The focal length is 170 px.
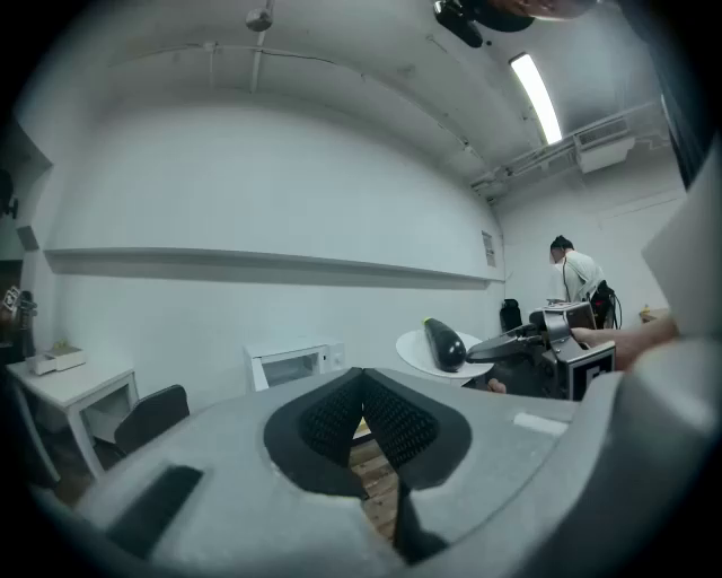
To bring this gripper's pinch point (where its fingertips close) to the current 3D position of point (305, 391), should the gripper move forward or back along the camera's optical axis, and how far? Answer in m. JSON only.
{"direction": "back", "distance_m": 0.033}

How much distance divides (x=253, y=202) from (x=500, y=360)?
4.008 feet

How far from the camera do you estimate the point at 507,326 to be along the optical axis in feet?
7.739

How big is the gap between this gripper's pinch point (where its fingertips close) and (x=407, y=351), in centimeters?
16.5

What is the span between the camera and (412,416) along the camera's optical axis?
6.5cm

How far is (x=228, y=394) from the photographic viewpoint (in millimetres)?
782

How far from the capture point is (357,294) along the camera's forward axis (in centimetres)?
130.0

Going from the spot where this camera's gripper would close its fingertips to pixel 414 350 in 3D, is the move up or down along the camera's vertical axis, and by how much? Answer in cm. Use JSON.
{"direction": "down", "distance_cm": 5.0}

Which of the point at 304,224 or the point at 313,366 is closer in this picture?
the point at 313,366

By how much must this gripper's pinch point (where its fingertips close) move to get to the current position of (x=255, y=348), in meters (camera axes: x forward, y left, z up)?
(0.606, 0.522, -0.241)

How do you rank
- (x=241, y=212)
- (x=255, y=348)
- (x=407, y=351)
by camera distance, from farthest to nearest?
(x=241, y=212), (x=255, y=348), (x=407, y=351)

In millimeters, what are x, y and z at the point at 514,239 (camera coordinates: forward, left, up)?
(2526, -2887, 898)

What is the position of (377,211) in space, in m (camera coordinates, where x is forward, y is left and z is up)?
(1.288, -0.119, 0.604)

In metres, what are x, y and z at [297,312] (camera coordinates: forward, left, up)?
(1.070, 0.428, -0.164)

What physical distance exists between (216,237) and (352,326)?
3.434 ft

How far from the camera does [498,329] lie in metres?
2.433

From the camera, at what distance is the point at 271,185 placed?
907mm

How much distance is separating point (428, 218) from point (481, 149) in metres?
1.565

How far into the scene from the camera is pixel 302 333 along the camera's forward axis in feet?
3.502

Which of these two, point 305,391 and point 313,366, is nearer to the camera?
point 305,391

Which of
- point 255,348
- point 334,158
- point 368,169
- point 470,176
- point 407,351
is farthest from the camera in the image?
point 470,176

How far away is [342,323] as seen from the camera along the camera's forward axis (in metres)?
1.211

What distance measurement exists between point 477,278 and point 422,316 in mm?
1250

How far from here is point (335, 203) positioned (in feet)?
3.662

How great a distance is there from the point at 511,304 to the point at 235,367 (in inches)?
148.76

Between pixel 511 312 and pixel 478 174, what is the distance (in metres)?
2.405

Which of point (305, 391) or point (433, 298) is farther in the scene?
point (433, 298)
